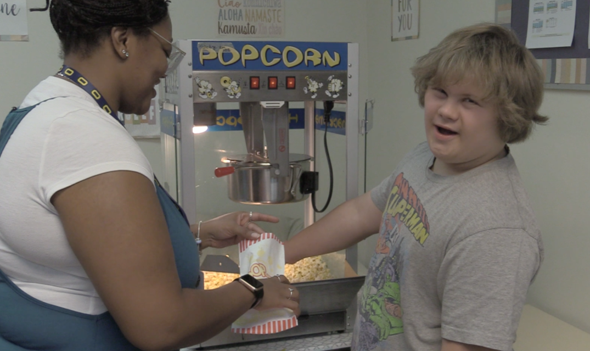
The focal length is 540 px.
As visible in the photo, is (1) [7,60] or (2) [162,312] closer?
(2) [162,312]

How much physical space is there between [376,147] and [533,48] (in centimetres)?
122

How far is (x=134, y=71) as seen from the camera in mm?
848

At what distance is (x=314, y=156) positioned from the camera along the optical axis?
1577 millimetres

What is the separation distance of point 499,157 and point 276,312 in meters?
0.59

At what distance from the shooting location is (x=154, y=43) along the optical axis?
0.86 meters

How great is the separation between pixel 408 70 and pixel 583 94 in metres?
1.02

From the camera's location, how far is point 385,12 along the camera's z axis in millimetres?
2597

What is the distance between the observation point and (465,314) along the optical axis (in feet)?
2.93

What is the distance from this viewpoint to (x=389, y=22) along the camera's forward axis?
2.56 metres

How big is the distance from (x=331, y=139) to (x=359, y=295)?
443 millimetres

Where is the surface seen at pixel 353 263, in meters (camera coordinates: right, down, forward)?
(0.16, 0.25, 1.53)

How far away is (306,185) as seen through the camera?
153 cm

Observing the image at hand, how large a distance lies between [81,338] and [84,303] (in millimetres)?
55

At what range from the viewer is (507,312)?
0.88m

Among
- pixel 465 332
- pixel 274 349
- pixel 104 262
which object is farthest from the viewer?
pixel 274 349

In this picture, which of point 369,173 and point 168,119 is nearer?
point 168,119

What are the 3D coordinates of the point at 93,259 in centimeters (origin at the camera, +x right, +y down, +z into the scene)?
(-26, 11, 71)

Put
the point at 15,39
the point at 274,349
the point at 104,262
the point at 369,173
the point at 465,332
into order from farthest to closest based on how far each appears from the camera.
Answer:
the point at 369,173
the point at 15,39
the point at 274,349
the point at 465,332
the point at 104,262

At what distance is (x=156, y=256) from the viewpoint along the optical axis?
726 mm

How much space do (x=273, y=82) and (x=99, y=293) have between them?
30.0 inches

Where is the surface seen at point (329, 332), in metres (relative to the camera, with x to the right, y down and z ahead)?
(0.09, 0.42, 1.46)

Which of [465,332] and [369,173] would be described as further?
[369,173]
